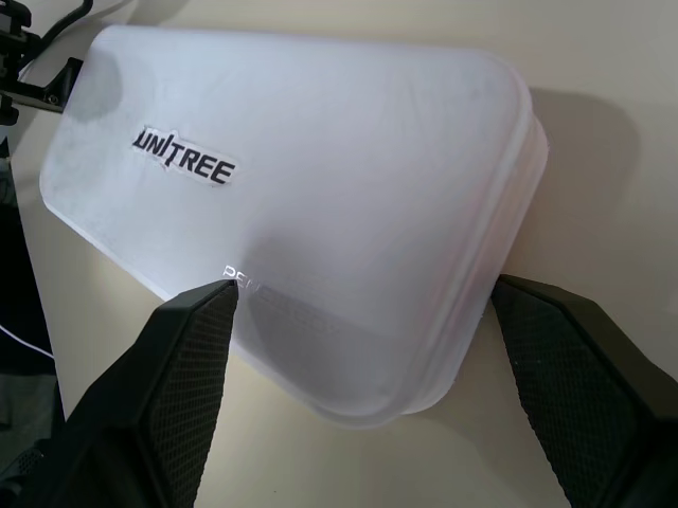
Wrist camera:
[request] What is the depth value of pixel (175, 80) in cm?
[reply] Around 15.4 cm
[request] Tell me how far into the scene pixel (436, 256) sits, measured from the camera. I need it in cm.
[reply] Around 8.2 cm
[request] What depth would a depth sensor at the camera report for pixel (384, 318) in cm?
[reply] Around 8.7 cm
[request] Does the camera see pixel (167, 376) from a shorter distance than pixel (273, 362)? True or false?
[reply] True
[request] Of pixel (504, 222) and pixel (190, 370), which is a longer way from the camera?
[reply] Pixel (504, 222)
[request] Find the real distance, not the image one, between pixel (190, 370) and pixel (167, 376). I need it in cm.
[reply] Around 0.9 cm
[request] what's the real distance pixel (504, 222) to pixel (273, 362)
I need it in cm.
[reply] Around 6.1 cm
